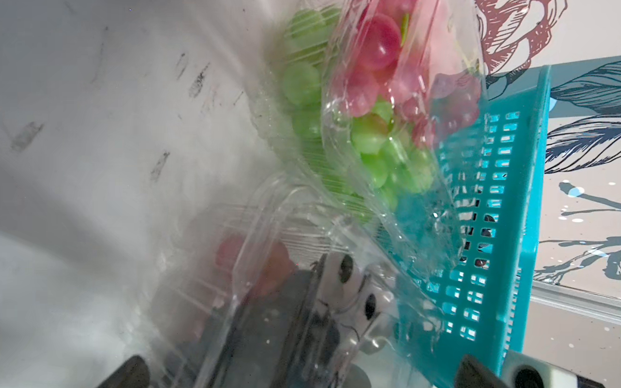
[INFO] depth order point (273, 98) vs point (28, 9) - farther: point (273, 98)
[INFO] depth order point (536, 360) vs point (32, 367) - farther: point (536, 360)
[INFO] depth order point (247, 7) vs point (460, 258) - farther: point (460, 258)
